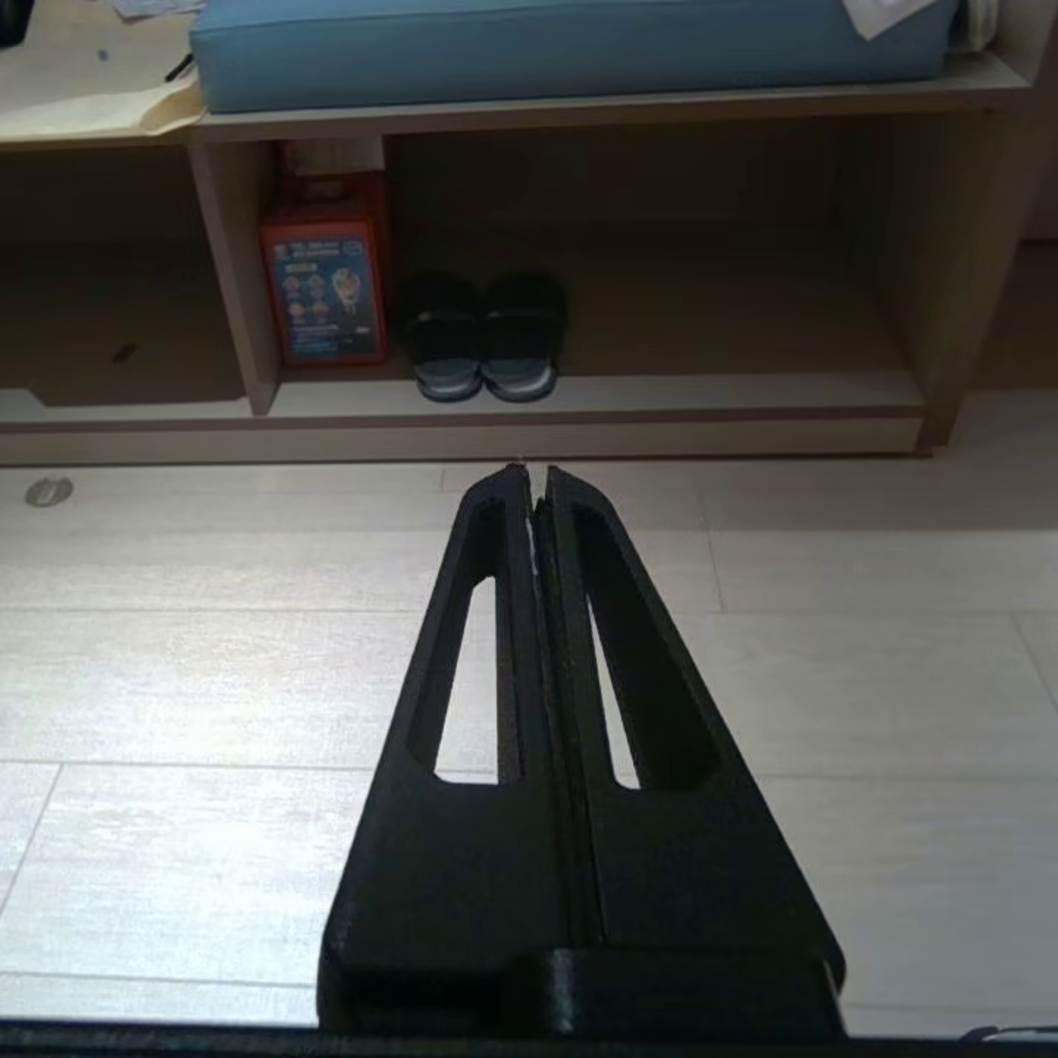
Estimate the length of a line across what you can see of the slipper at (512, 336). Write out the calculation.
Physical span ~ 9.7 cm
Endpoints: (485, 334), (561, 340)
Span in the image = sqrt((561 - 485)**2 + (340 - 334)**2) = 76 px
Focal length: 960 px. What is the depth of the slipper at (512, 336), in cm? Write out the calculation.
Distance = focal length * physical span / span in the image = 960 * 9.7 / 76 = 122.5 cm
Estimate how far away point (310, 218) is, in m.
1.129
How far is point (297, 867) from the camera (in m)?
0.821
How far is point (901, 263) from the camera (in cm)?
118.4
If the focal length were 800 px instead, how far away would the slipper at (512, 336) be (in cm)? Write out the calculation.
Distance = focal length * physical span / span in the image = 800 * 9.7 / 76 = 102.1 cm
